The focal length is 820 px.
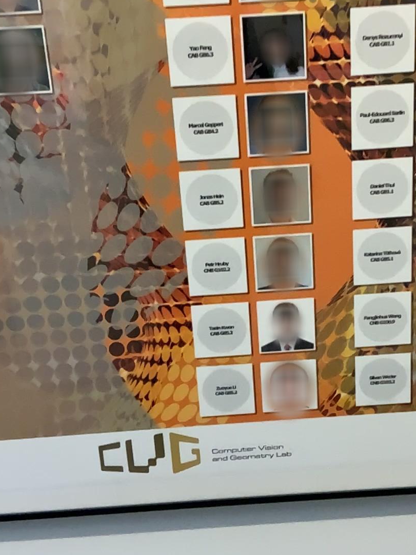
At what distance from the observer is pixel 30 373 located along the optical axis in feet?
3.62

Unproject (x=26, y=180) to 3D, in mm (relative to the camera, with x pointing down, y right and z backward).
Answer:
(-117, -219, -1012)

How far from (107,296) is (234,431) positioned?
10.1 inches

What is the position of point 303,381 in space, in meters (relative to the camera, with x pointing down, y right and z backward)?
(0.14, 0.13, -1.10)

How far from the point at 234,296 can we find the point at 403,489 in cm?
39

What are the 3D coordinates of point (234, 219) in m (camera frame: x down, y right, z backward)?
(-0.07, 0.03, -1.02)

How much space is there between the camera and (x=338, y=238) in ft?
3.36

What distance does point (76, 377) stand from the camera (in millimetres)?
1103

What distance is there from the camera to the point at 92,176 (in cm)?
101

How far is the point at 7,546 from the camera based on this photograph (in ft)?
4.00

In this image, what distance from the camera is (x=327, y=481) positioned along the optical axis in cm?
115

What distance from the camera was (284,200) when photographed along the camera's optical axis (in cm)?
101

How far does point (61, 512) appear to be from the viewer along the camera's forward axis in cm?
119

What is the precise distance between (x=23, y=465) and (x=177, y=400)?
0.24 meters

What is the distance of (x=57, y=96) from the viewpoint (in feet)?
3.20
